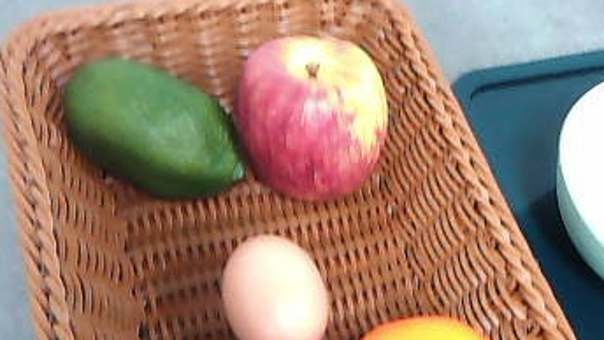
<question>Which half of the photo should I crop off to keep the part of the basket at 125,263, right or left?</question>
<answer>right</answer>
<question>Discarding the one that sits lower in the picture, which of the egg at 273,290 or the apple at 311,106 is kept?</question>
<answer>the apple</answer>
